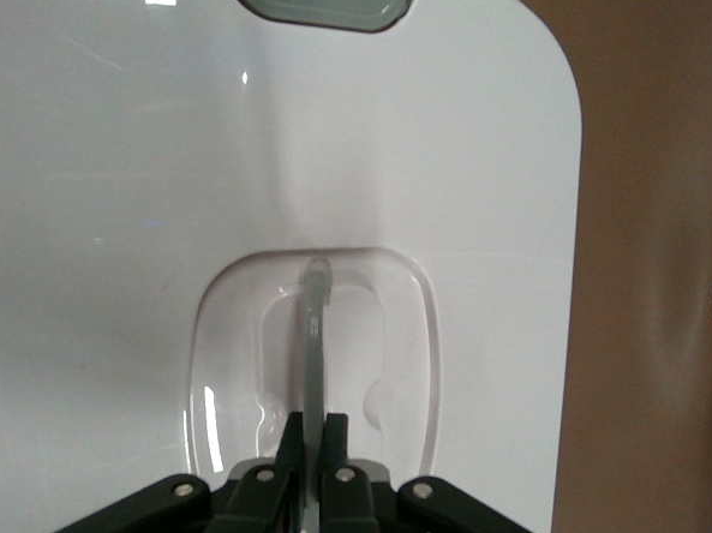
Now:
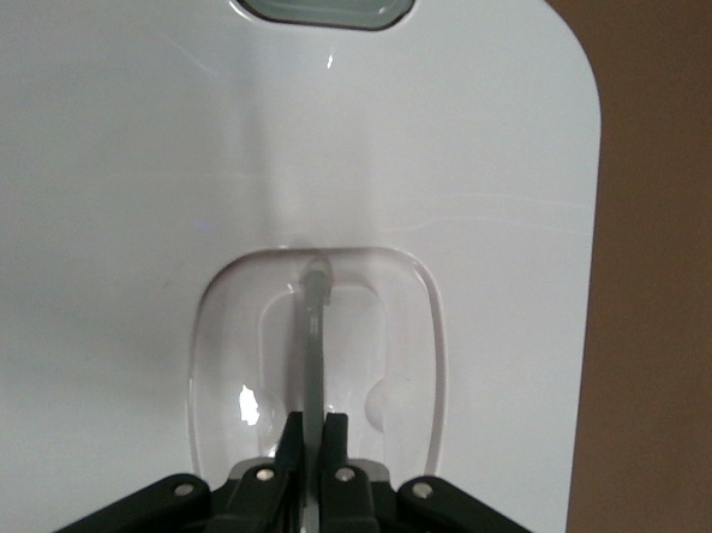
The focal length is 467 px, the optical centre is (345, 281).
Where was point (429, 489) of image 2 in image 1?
on the gripper
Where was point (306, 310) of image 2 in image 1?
moved
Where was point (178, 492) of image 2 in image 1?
on the gripper
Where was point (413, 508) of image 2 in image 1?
on the gripper
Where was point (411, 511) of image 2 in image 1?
on the gripper
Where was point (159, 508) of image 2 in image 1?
on the gripper
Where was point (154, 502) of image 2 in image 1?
on the gripper
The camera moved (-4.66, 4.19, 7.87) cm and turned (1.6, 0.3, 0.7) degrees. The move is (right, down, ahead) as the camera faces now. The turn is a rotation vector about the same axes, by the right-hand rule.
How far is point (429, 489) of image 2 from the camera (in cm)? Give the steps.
In image 1: it moves with the camera, so can't triangulate
Depth ≈ 10.9 cm
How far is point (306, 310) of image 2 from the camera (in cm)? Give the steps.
In image 1: it moved, so can't triangulate
Depth ≈ 17.2 cm
